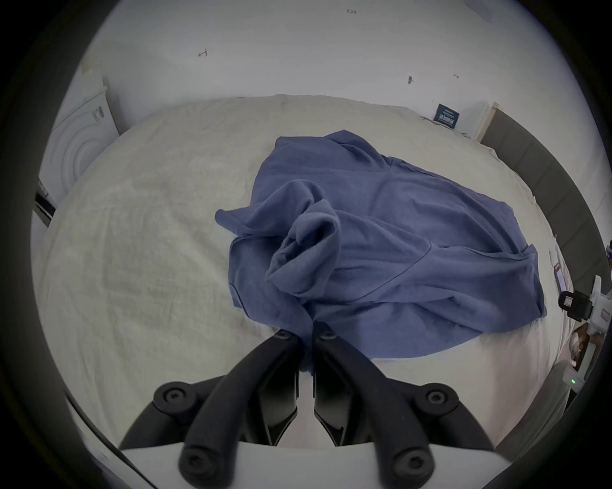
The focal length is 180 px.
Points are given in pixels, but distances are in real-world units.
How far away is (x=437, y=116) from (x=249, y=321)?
4.076 feet

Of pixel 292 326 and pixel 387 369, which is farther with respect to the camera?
pixel 387 369

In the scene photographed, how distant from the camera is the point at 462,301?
0.140 meters

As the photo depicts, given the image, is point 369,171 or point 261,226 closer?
point 261,226

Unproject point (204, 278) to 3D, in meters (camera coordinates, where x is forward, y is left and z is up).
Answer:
(0.161, 0.102, -0.033)

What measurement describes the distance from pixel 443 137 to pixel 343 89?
50.0cm

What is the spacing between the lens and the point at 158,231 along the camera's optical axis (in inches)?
7.21

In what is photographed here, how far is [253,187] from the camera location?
0.709 feet

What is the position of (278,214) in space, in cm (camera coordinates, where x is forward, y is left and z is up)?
(16.0, 2.5, 2.8)

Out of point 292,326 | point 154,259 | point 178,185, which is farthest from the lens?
point 178,185

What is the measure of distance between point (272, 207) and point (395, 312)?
0.147m

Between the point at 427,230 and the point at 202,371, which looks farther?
the point at 427,230

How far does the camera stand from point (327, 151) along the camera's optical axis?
0.783ft

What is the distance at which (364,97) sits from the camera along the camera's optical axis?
0.659m

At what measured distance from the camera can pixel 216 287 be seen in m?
0.158

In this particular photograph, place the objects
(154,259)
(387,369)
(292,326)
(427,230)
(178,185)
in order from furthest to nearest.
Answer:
(178,185) > (427,230) > (154,259) > (387,369) > (292,326)

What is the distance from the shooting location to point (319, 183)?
0.210m

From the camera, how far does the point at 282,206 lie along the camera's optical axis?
157mm

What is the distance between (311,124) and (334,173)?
0.772 ft

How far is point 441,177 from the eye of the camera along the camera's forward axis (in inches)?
10.73

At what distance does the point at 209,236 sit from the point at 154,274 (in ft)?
0.270

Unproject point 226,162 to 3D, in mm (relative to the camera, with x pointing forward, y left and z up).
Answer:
(257, 130, 135)

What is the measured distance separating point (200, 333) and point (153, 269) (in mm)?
98
